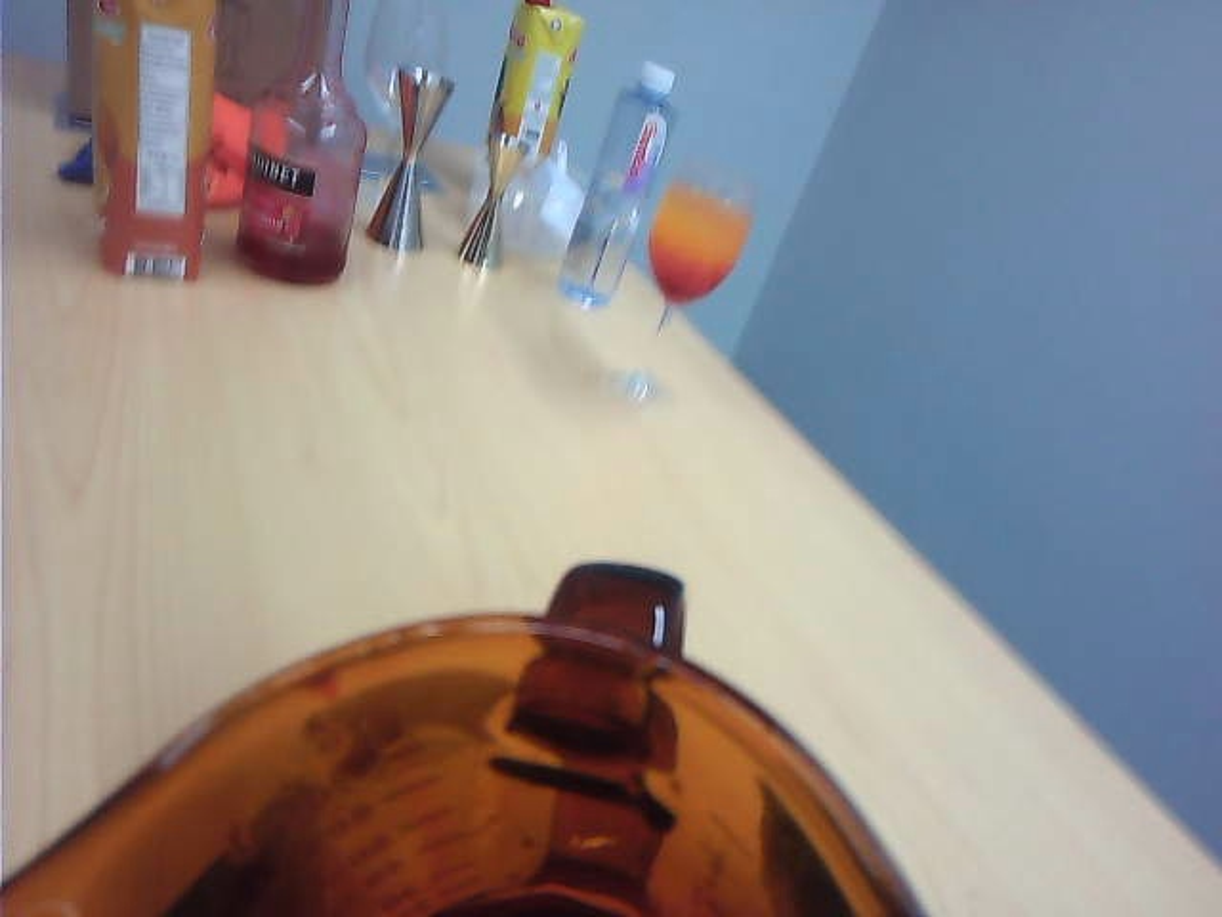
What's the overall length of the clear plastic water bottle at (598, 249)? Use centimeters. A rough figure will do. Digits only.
24

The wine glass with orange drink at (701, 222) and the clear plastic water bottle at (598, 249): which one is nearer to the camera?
wine glass with orange drink

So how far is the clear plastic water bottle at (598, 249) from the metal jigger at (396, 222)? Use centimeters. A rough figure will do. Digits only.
21

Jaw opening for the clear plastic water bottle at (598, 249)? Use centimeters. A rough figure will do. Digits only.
6

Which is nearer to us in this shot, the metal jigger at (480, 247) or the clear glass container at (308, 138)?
clear glass container

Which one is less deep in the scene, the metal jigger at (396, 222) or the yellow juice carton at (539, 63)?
metal jigger

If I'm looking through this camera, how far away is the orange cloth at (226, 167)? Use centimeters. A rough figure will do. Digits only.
77

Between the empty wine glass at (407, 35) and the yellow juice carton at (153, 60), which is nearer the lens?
yellow juice carton

